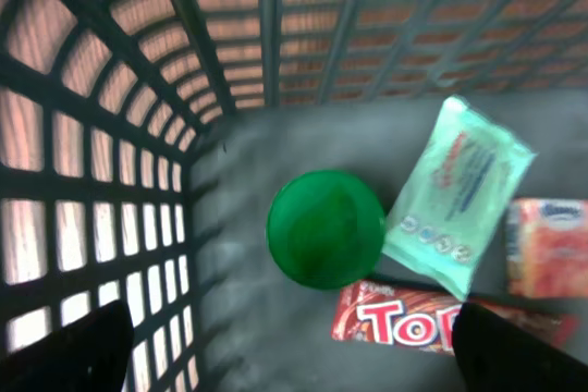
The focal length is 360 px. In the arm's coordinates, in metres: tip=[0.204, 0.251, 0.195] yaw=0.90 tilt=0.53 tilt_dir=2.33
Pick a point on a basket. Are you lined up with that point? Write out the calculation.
Basket: pixel (102, 163)
Going straight down, the gripper lands at: (269, 257)
Error right in the picture ≈ -0.078 m
Error up in the picture ≈ 0.052 m
Picture right, in the arm's axes = (cos(yaw), sin(yaw)) = (cos(0.90), sin(0.90)) = (0.622, 0.783)
Picture up, in the arm's axes = (-sin(yaw), cos(yaw)) = (-0.783, 0.622)
Move = error right * picture right + error up * picture up = -0.078 * (0.622, 0.783) + 0.052 * (-0.783, 0.622) = (-0.089, -0.029) m
Goal = tip + move = (0.204, 0.251) + (-0.089, -0.029) = (0.115, 0.222) m
Length of the move = sqrt((-0.089)^2 + (-0.029)^2) = 0.094 m
Lined up (within 0.02 m)? 0.094 >= 0.02, so no
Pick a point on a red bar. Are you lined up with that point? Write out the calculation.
Red bar: pixel (430, 319)
Going straight down, the gripper lands at: (269, 257)
Error right in the picture ≈ 0.116 m
Error up in the picture ≈ -0.043 m
Picture right, in the arm's axes = (cos(yaw), sin(yaw)) = (cos(0.90), sin(0.90)) = (0.622, 0.783)
Picture up, in the arm's axes = (-sin(yaw), cos(yaw)) = (-0.783, 0.622)
Move = error right * picture right + error up * picture up = 0.116 * (0.622, 0.783) + (-0.043) * (-0.783, 0.622) = (0.106, 0.064) m
Goal = tip + move = (0.204, 0.251) + (0.106, 0.064) = (0.310, 0.315) m
Length of the move = sqrt(0.106^2 + 0.064^2) = 0.124 m
Lined up (within 0.02 m)? 0.124 >= 0.02, so no
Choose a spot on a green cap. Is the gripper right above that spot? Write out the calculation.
Green cap: pixel (327, 228)
Going straight down, the gripper lands at: (269, 257)
Error right in the picture ≈ 0.028 m
Error up in the picture ≈ 0.024 m
Picture right, in the arm's axes = (cos(yaw), sin(yaw)) = (cos(0.90), sin(0.90)) = (0.622, 0.783)
Picture up, in the arm's axes = (-sin(yaw), cos(yaw)) = (-0.783, 0.622)
Move = error right * picture right + error up * picture up = 0.028 * (0.622, 0.783) + 0.024 * (-0.783, 0.622) = (-0.001, 0.037) m
Goal = tip + move = (0.204, 0.251) + (-0.001, 0.037) = (0.203, 0.288) m
Length of the move = sqrt((-0.001)^2 + 0.037^2) = 0.037 m
Lined up (within 0.02 m)? 0.037 >= 0.02, so no
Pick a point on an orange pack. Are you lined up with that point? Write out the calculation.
Orange pack: pixel (552, 247)
Going straight down, the gripper lands at: (269, 257)
Error right in the picture ≈ 0.205 m
Error up in the picture ≈ 0.009 m
Picture right, in the arm's axes = (cos(yaw), sin(yaw)) = (cos(0.90), sin(0.90)) = (0.622, 0.783)
Picture up, in the arm's axes = (-sin(yaw), cos(yaw)) = (-0.783, 0.622)
Move = error right * picture right + error up * picture up = 0.205 * (0.622, 0.783) + 0.009 * (-0.783, 0.622) = (0.120, 0.166) m
Goal = tip + move = (0.204, 0.251) + (0.120, 0.166) = (0.324, 0.417) m
Length of the move = sqrt(0.120^2 + 0.166^2) = 0.205 m
Lined up (within 0.02 m)? 0.205 >= 0.02, so no
